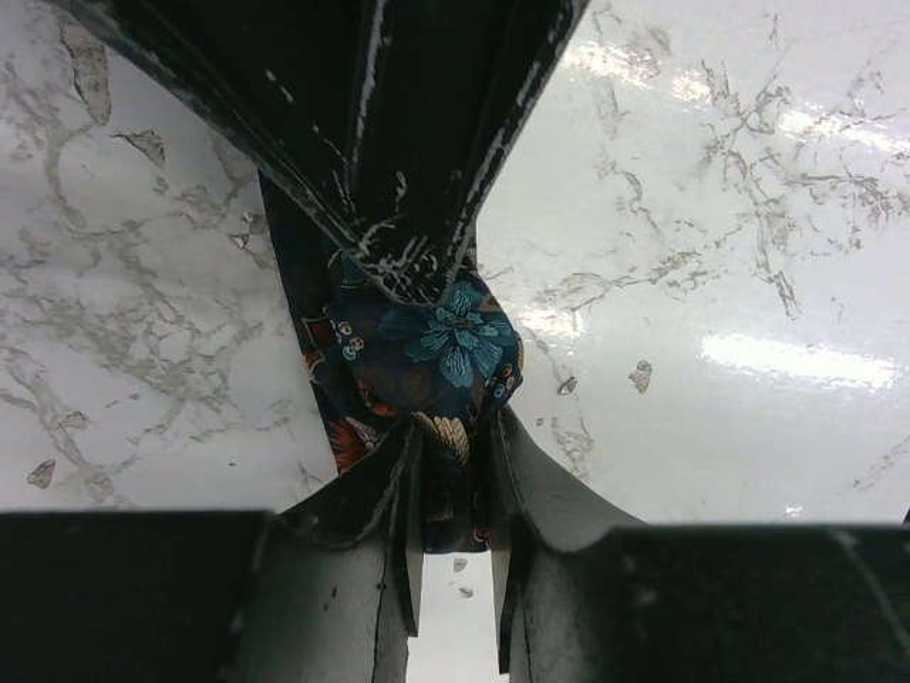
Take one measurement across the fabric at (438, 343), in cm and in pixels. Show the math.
Real span ≈ 5.4 cm
Opposite edges: (312, 381), (510, 323)
Span in pixels = √((510 − 312)² + (381 − 323)²) = 206 px
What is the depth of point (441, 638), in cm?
19.4
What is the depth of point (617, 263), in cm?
16.4
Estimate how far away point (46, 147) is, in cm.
12.5
